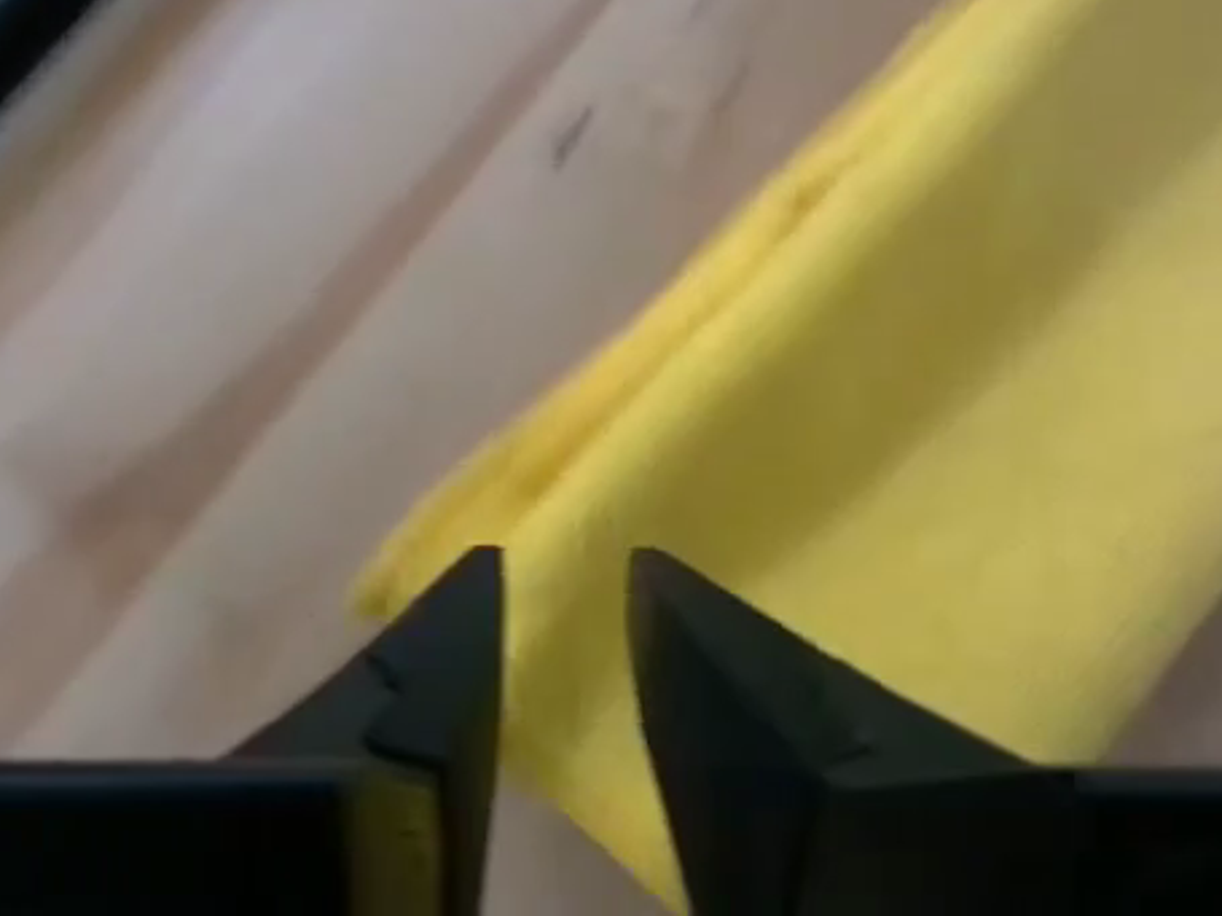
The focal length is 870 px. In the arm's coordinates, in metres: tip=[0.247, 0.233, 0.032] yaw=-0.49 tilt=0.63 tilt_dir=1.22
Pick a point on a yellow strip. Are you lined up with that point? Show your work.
Yellow strip: at (559, 662)
Spot straight below the gripper: (583, 602)
Gap right in the picture: about -0.003 m
Gap up in the picture: about -0.009 m
Picture right, in the arm's axes = (cos(yaw), sin(yaw)) = (cos(-0.49), sin(-0.49)) = (0.882, -0.471)
Picture up, in the arm's axes = (-sin(yaw), cos(yaw)) = (0.471, 0.882)
Move = gap right * picture right + gap up * picture up = -0.003 * (0.882, -0.471) + (-0.009) * (0.471, 0.882) = (-0.007, -0.007) m
Goal = tip + move = (0.247, 0.233) + (-0.007, -0.007) = (0.240, 0.226) m
Length of the move = sqrt((-0.007)^2 + (-0.007)^2) = 0.010 m
Lined up (within 0.02 m)? 0.010 < 0.02, so yes
